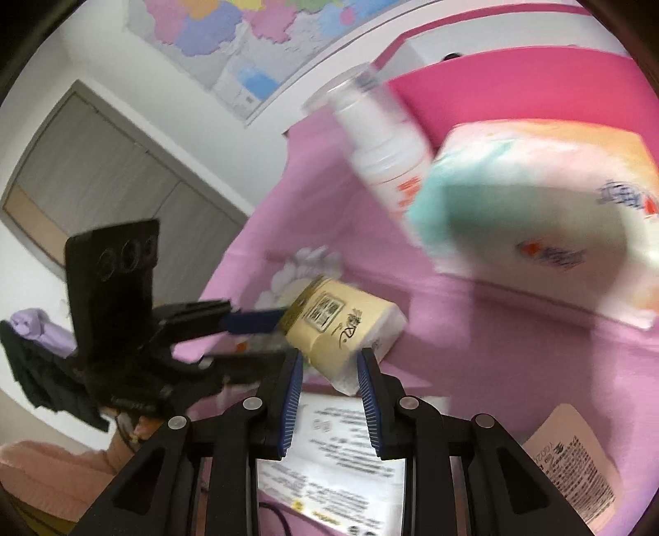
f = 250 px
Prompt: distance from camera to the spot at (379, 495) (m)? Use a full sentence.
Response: The z-distance from the camera to the spot at (379, 495) is 0.086 m.

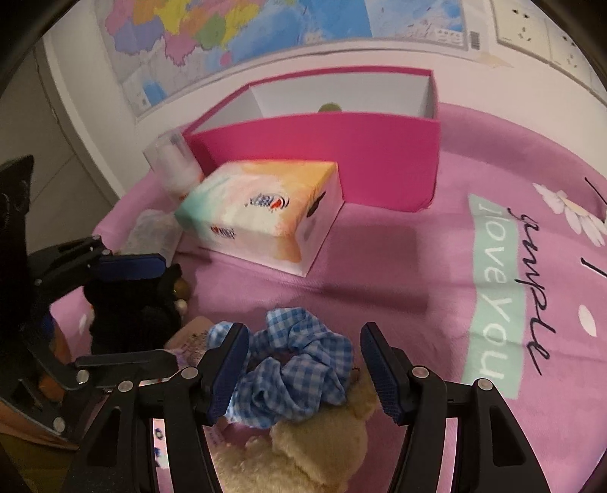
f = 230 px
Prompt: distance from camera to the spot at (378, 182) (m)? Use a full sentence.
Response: The z-distance from the camera to the spot at (378, 182) is 0.179 m.

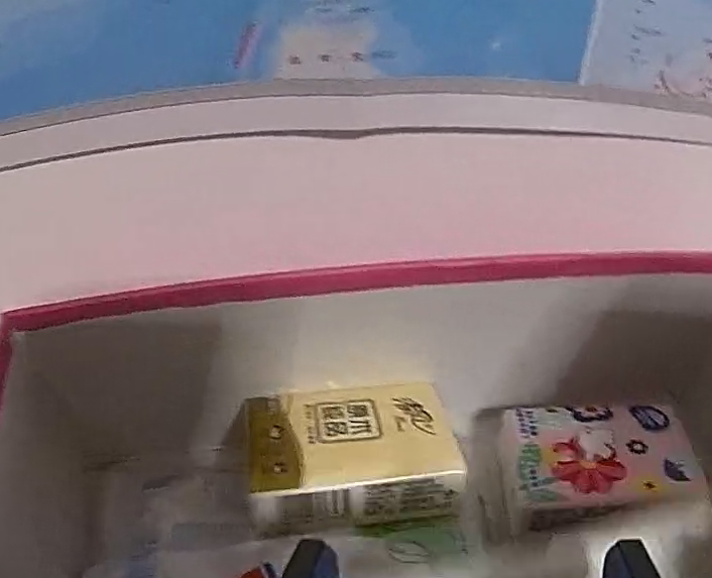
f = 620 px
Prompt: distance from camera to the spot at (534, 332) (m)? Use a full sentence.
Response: The z-distance from the camera to the spot at (534, 332) is 0.221 m.

